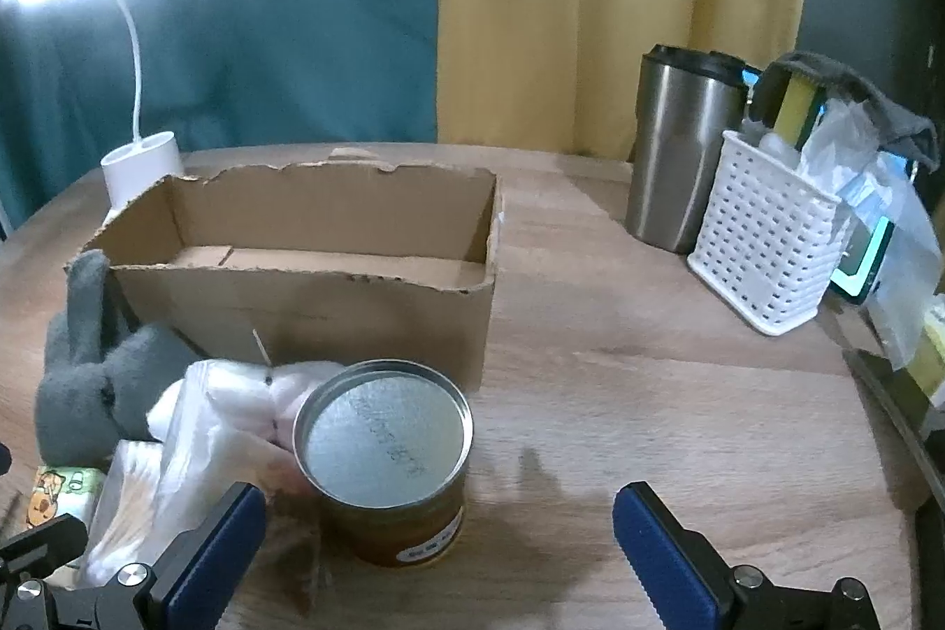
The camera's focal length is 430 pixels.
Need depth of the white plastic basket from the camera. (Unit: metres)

around 0.211 m

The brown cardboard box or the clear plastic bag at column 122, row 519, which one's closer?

the clear plastic bag

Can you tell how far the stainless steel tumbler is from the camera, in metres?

around 0.221 m

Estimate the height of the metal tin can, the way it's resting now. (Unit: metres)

around 0.058 m

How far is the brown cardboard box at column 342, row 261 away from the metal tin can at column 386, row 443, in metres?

around 0.189 m

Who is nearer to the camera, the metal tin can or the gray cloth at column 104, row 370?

the metal tin can

